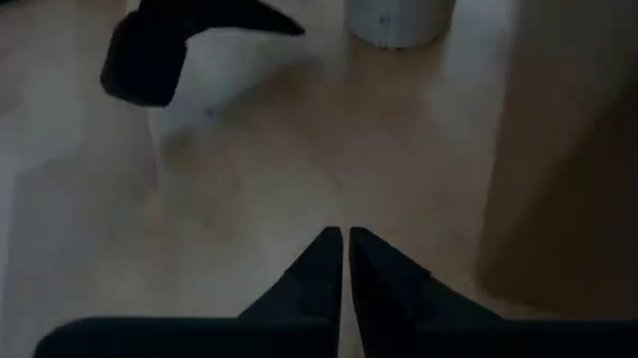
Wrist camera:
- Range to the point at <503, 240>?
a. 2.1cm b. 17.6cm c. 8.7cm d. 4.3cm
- b
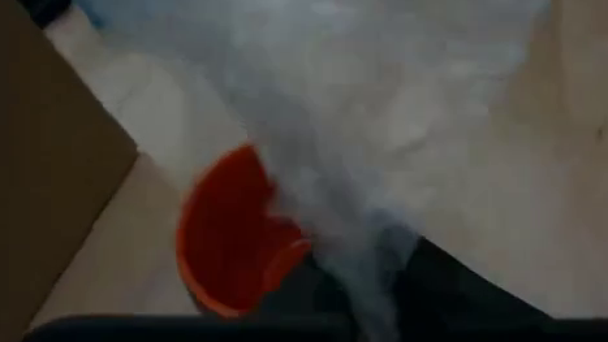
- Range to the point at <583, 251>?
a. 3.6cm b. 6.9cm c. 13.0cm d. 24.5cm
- d
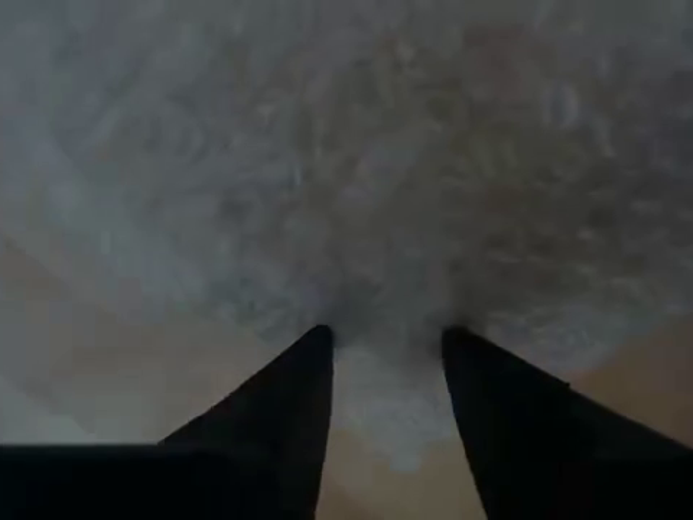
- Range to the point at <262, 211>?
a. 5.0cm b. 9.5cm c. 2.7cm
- b
